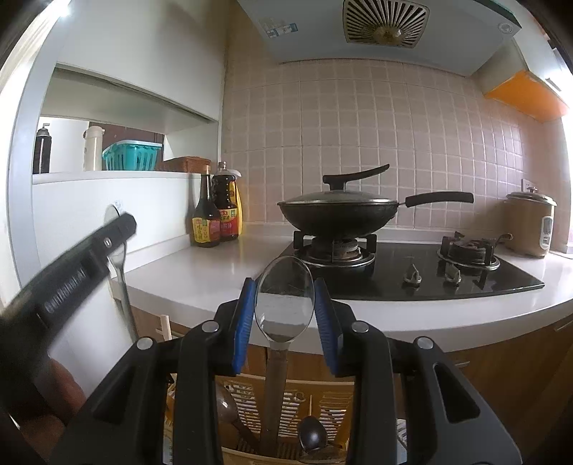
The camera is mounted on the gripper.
Operator: If you measured from the camera, would the lidded black wok at (338,211) or the teal basket at (131,156) be closer?
Robot: The lidded black wok is in front.
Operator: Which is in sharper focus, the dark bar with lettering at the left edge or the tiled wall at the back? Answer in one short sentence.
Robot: The tiled wall is sharper, while the dark bar at the left is blurred.
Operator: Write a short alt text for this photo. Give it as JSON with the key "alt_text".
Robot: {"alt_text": "A gripper reaching toward utensils in a holder in a kitchen, with a counter and cooking area behind."}
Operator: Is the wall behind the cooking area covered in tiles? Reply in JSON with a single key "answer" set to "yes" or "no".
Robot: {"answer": "yes"}
Operator: What's the camera's distance to the white counter at (222,265)?
Robot: The depth is 540 millimeters.
